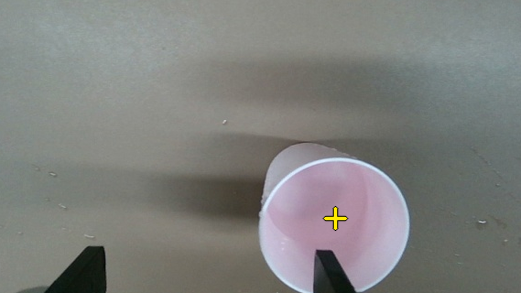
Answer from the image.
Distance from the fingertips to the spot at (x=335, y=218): 0.121 m.
